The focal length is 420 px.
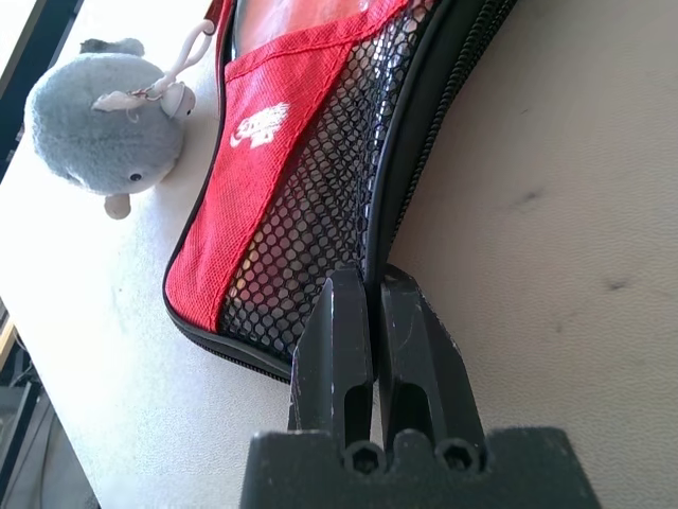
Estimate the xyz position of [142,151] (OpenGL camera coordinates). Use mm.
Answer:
(-103, 56, -225)

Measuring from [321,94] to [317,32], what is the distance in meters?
0.030

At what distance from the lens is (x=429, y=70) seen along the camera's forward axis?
4.46 inches

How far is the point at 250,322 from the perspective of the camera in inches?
5.40

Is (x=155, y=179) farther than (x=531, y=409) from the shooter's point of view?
Yes

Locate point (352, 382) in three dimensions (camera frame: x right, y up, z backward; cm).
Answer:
(0.4, -2.4, -7.9)

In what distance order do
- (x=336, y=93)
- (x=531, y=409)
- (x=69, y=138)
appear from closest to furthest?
(x=531, y=409), (x=336, y=93), (x=69, y=138)

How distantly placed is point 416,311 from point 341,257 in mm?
40

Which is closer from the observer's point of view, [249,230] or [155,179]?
[249,230]

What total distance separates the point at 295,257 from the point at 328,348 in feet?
0.169

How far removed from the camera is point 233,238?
149 mm

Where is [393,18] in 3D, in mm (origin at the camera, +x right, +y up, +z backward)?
(19, 72, -126)

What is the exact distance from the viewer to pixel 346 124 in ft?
0.444

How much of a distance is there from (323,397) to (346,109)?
0.310ft

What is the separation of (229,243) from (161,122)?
4.59 inches

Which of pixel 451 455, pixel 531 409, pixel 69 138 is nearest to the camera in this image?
pixel 451 455

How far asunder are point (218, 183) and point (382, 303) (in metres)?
0.101

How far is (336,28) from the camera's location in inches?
5.79

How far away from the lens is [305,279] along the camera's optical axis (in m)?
0.131

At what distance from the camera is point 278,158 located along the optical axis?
144 millimetres

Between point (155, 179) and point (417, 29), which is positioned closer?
point (417, 29)

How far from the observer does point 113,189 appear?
232 mm

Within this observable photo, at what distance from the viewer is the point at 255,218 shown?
0.143 metres
